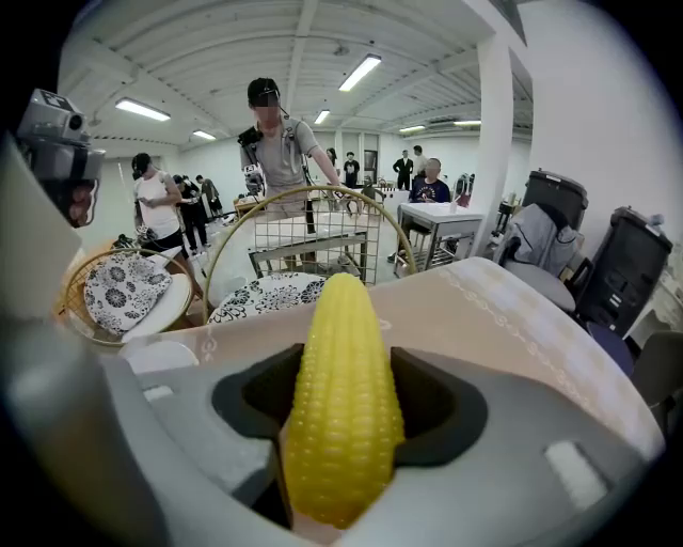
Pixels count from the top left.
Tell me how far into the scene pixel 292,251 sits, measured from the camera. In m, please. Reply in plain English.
It's roughly 0.85 m from the lens.
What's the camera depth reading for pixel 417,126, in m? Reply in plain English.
I'd estimate 3.75 m.
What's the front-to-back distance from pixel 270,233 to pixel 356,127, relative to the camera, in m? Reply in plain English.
3.64 m, approximately.
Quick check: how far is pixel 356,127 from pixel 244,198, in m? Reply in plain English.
roughly 4.52 m
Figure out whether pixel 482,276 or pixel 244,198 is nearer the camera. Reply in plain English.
Pixel 482,276 is the nearer one.
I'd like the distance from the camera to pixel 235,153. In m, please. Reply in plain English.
3.92 m or so.
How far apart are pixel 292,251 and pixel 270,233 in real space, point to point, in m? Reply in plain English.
About 0.19 m apart.
